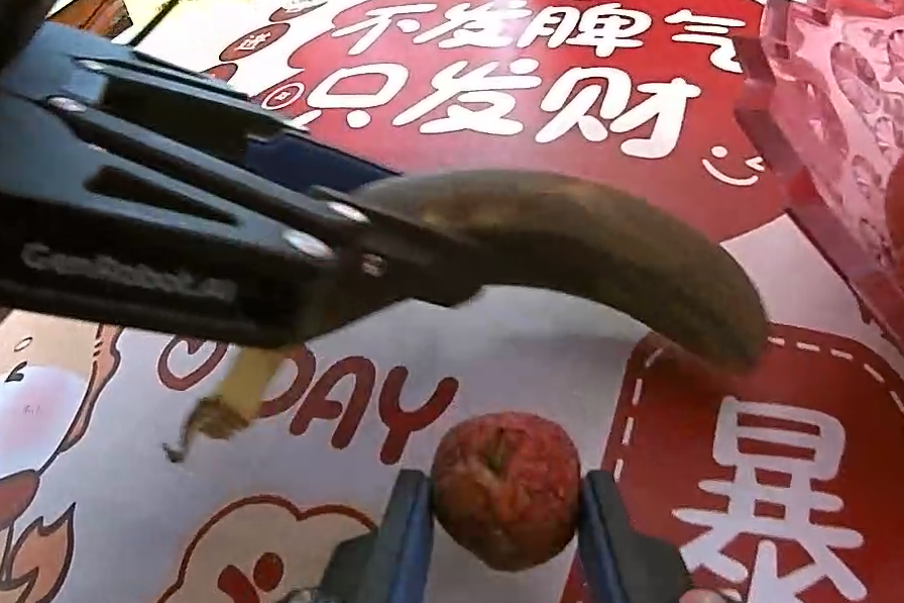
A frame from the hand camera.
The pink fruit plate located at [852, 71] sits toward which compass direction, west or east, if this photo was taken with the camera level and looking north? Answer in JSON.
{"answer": "east"}
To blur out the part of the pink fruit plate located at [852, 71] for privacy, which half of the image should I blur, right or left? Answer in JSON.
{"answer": "right"}
